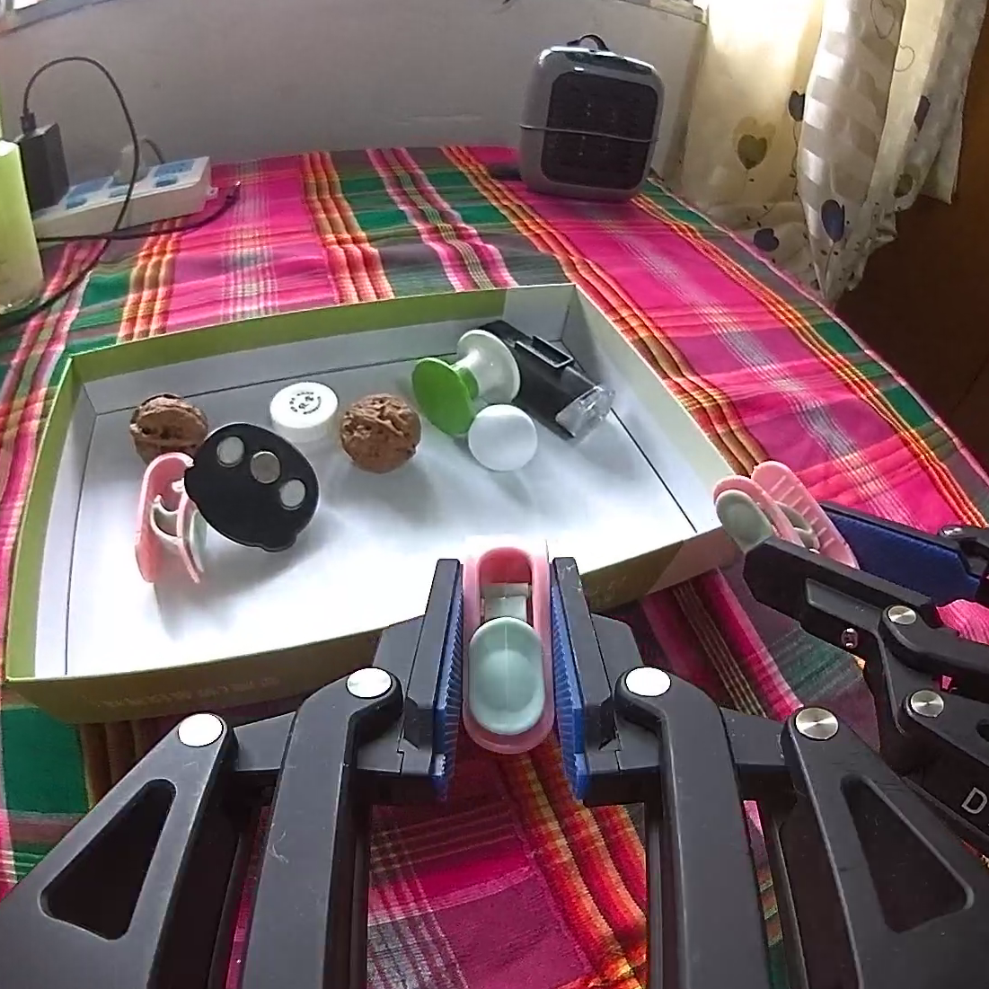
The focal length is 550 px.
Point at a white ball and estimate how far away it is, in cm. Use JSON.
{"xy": [501, 434], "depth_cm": 20.5}
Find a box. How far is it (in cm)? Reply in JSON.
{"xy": [101, 645], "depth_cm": 13.7}
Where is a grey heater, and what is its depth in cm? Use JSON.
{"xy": [591, 105], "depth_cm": 38.5}
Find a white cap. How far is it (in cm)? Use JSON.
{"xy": [302, 410], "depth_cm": 19.9}
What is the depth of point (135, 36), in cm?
35.6
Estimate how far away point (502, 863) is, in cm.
11.8
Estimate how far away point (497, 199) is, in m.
0.422
